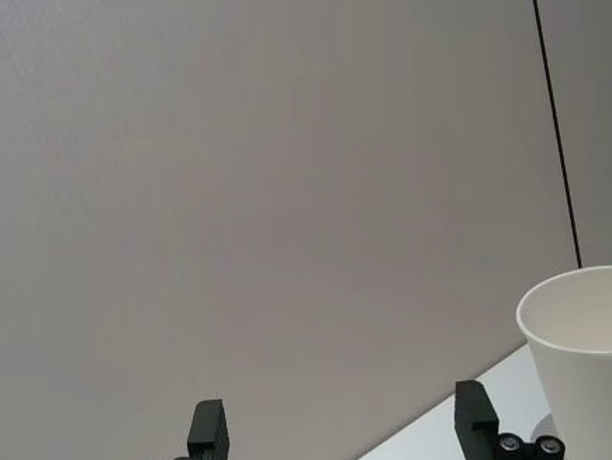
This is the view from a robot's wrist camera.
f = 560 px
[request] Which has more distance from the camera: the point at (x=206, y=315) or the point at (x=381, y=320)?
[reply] point at (x=381, y=320)
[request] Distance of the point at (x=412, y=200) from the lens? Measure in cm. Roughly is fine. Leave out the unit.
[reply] 40
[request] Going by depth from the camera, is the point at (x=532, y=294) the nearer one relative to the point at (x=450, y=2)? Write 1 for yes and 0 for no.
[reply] 1
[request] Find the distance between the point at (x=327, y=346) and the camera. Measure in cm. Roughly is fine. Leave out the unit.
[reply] 38
